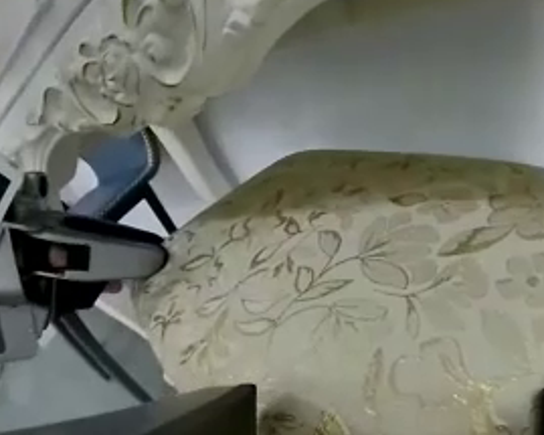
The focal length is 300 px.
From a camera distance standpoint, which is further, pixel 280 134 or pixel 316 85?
pixel 280 134

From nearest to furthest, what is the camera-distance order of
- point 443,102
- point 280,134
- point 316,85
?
point 443,102, point 316,85, point 280,134

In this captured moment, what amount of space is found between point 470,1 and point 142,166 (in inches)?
28.81

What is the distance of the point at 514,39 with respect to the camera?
1.047ft

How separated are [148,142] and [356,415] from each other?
774 millimetres

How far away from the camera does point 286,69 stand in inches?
21.97

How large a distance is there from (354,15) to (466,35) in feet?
0.575

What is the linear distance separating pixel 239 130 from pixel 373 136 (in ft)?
1.008

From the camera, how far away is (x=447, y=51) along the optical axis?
1.281ft

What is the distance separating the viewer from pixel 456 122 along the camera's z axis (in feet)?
1.506

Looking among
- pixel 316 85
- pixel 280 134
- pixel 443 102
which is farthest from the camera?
pixel 280 134

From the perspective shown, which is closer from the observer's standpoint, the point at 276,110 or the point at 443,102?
the point at 443,102

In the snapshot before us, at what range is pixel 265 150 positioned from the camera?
2.381ft

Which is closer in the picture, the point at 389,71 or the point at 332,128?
the point at 389,71

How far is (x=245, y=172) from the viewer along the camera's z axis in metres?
0.803

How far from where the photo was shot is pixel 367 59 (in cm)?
47.1

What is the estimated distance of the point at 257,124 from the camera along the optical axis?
0.683 m

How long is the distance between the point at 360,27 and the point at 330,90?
5.18 inches

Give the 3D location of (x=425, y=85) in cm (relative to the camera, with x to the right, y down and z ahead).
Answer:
(24.1, -23.0, 44.7)

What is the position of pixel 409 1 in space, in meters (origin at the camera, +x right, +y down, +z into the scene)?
(0.174, -0.327, 0.370)

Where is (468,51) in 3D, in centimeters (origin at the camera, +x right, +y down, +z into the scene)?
(27.8, -26.9, 37.3)

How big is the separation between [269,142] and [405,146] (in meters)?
0.303

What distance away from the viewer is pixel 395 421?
0.073 m
